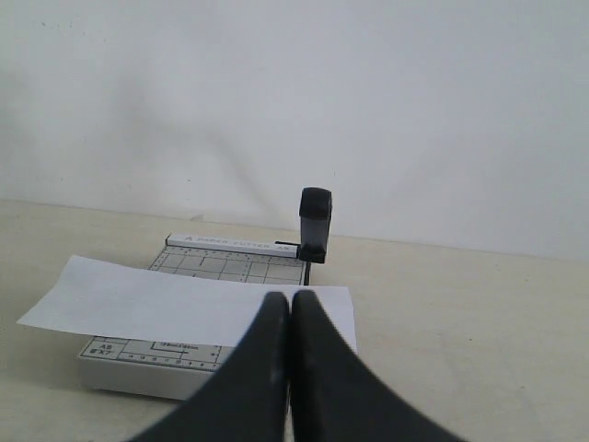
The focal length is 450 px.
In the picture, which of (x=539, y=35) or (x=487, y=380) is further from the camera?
(x=539, y=35)

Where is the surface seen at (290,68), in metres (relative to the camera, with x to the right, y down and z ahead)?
(-0.004, -0.177, 0.607)

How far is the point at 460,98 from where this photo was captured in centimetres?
59.6

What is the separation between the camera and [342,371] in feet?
0.260

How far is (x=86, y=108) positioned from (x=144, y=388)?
44.5cm

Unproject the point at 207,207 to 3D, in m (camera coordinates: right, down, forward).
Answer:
(-0.134, 0.011, 0.709)

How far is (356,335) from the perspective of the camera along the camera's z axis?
0.481 metres

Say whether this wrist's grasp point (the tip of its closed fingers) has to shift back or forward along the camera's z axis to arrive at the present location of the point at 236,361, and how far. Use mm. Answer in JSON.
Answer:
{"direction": "back", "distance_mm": 38}

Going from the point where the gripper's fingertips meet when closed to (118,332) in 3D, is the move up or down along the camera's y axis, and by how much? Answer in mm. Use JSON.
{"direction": "down", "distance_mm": 86}

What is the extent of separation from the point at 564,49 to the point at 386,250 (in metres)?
0.340

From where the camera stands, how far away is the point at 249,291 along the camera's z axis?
0.481m

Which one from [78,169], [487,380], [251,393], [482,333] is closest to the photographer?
[251,393]

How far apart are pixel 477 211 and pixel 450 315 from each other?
0.195 meters

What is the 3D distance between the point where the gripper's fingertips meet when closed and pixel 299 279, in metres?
0.394

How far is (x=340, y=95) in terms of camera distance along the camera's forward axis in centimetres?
61.3

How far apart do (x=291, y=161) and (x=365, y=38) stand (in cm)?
19.5

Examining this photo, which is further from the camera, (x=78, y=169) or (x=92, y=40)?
(x=78, y=169)

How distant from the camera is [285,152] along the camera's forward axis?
65.6 cm

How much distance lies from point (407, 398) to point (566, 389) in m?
0.156

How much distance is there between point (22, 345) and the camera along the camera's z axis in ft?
1.437

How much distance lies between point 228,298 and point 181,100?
12.36 inches

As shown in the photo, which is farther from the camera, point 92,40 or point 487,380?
point 92,40

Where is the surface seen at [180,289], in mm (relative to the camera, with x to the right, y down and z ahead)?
(-117, 93, 476)

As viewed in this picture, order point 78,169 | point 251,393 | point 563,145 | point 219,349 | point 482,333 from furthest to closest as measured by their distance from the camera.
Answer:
point 78,169 > point 563,145 > point 482,333 > point 219,349 > point 251,393

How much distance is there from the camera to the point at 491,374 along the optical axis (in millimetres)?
440

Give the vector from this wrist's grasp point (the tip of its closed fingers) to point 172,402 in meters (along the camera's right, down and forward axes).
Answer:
(-0.101, 0.138, 0.266)

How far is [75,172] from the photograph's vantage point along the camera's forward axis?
0.712m
